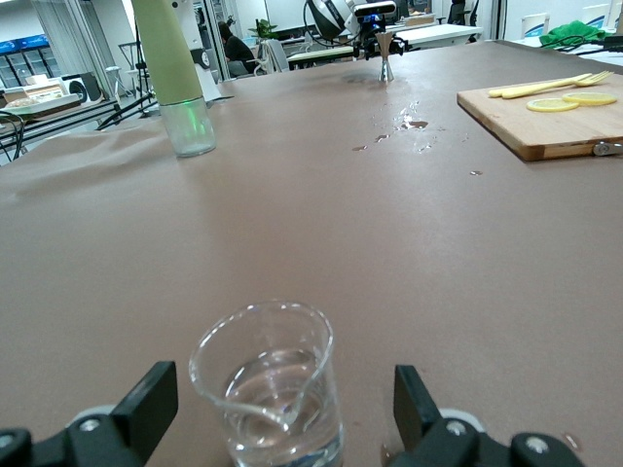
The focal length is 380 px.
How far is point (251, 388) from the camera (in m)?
0.18
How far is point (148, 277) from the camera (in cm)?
29.1
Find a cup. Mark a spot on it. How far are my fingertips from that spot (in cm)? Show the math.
Where the fingertips would meet: pixel (289, 372), depth ≈ 16.4 cm
Cup: pixel (260, 365), depth ≈ 19.3 cm
Ahead = object depth − fingertip depth = 19.3 − 16.4 = 2.9 cm
Right of the fingertips ≈ -1.7 cm
Down from the fingertips ≈ 0.7 cm
Straight-line distance = √(ahead² + right² + down²) = √(2.9² + (-1.7)² + 0.7²) = 3.4 cm
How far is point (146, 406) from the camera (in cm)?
12.2
